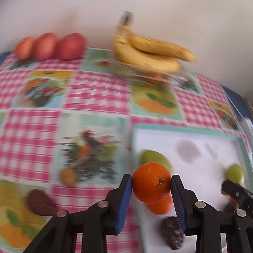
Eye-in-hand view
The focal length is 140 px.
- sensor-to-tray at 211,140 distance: 27 cm
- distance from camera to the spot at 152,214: 17 cm
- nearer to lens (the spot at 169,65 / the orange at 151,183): the orange at 151,183
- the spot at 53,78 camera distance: 26 cm
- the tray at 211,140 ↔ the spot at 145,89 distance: 19 cm
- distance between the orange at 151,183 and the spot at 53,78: 28 cm
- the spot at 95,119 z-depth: 23 cm
